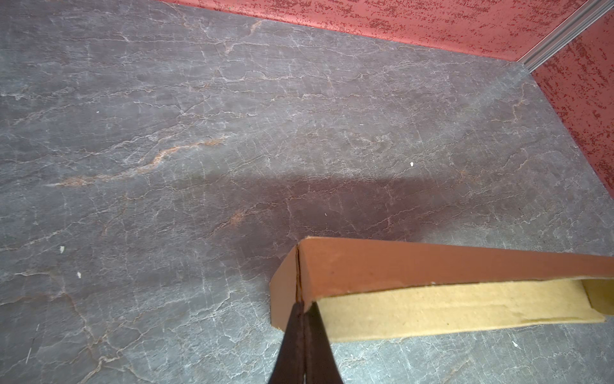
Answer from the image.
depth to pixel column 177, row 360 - 19 cm
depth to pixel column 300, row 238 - 26 cm
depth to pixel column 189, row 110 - 29 cm
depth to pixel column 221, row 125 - 29 cm
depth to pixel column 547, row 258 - 14 cm
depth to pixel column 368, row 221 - 29 cm
